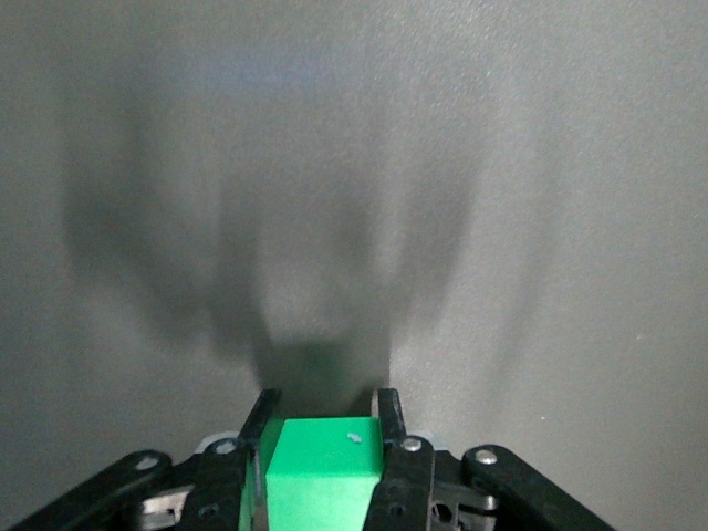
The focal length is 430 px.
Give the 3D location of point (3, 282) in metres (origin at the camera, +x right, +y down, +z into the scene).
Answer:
(-0.124, 0.004, 0.150)

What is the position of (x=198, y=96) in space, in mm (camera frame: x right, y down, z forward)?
(-52, -56, 138)

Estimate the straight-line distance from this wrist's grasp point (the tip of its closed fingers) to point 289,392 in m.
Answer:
0.022

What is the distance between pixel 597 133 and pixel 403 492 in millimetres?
134

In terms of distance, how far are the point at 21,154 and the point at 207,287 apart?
2.85 inches

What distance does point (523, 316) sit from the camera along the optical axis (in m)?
0.166

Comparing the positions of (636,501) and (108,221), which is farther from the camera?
(636,501)

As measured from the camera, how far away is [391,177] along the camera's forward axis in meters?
0.149

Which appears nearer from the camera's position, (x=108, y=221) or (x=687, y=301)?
(x=108, y=221)

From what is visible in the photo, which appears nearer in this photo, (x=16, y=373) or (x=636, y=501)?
(x=16, y=373)

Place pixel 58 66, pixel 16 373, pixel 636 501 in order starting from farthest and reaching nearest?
pixel 636 501
pixel 16 373
pixel 58 66

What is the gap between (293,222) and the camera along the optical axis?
0.496 ft

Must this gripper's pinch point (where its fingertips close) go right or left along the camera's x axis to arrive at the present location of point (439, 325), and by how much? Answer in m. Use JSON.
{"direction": "right", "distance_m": 0.042}

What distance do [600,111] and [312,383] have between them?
14.3cm

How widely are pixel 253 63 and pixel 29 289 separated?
11.2 cm

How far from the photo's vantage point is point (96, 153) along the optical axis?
14.1 cm

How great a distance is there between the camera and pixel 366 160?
0.483 ft

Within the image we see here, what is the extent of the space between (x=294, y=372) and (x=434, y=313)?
5.8cm

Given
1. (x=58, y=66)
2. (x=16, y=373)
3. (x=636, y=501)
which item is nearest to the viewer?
(x=58, y=66)

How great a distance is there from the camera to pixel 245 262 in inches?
6.05

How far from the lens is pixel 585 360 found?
0.172 meters

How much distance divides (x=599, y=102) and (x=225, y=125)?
12.7 cm

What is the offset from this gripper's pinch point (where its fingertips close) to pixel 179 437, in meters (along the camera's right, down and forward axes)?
(-0.061, 0.005, 0.006)

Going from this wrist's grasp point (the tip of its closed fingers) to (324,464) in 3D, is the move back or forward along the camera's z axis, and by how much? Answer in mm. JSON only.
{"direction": "back", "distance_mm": 37}

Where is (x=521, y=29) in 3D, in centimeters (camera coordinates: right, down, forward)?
(5.3, -7.8, 13.8)

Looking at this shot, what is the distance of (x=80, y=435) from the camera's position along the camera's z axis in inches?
6.60

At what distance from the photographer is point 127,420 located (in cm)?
16.7
